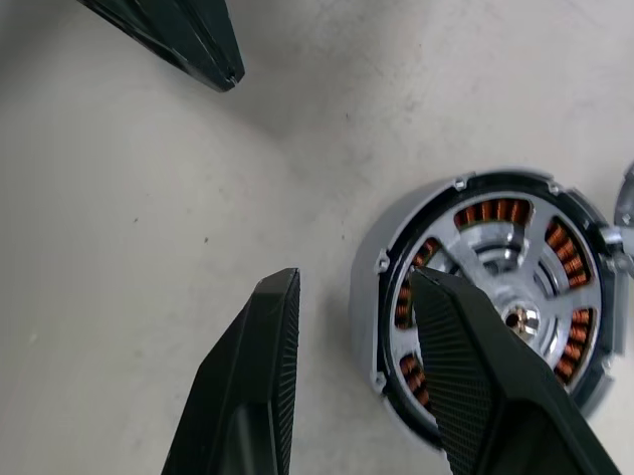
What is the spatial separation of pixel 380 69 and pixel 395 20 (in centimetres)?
1.9

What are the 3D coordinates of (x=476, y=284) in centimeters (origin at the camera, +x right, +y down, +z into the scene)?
(5.0, 1.5, 12.5)

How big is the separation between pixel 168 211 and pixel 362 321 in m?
0.069

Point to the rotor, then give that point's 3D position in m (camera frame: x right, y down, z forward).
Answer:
(501, 261), at (0.058, 0.008, 0.126)

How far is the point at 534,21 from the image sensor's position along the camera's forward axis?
156 mm

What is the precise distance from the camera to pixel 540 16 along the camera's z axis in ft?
0.513

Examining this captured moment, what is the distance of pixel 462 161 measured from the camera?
149 mm

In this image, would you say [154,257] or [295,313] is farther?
[154,257]

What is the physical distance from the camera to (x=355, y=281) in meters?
0.132

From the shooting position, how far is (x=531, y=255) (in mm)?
129

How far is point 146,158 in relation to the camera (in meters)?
0.121

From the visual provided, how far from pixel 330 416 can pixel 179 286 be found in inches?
2.64

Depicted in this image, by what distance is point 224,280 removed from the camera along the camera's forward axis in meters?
0.128

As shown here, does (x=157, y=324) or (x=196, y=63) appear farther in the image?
(x=157, y=324)

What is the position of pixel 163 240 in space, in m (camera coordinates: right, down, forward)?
(-0.048, 0.001, 0.123)

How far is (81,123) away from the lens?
116mm

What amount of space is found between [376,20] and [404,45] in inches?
0.52

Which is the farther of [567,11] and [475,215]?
[567,11]
